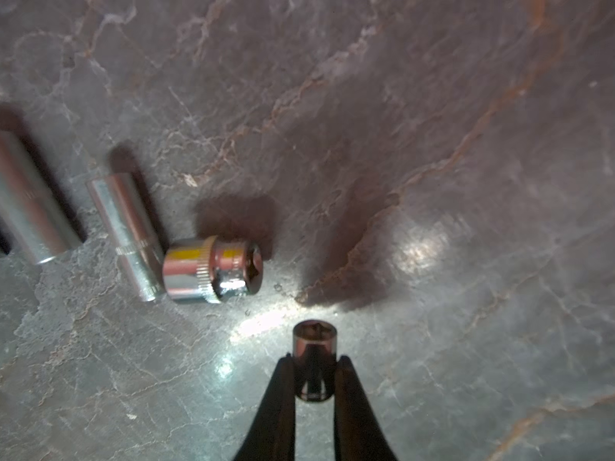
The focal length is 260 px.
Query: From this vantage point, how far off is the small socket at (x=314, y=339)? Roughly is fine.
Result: Approx. 90 mm.
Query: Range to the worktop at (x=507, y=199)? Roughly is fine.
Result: Approx. 93 mm.
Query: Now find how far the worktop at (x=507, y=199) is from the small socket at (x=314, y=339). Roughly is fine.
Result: Approx. 84 mm.
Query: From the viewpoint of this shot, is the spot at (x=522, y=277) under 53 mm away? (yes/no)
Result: No.
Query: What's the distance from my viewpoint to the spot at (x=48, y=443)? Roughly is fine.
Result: Approx. 171 mm.
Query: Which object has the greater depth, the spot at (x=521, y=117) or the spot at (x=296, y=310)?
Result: The spot at (x=296, y=310).
